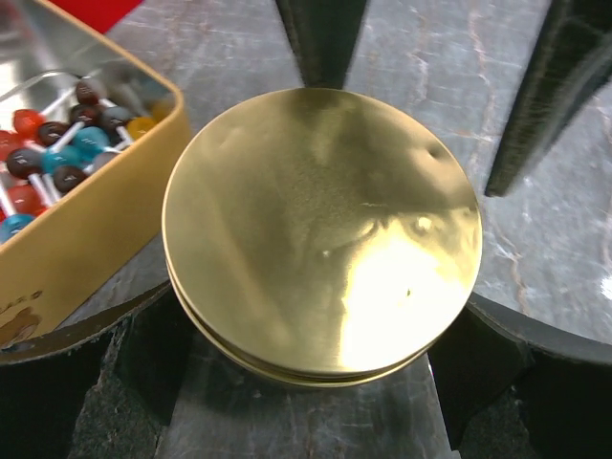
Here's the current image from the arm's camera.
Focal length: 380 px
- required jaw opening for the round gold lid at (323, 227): 8.0 centimeters.
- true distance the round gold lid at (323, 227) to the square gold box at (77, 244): 9.0 centimeters.
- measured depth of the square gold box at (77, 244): 12.6 centimeters.
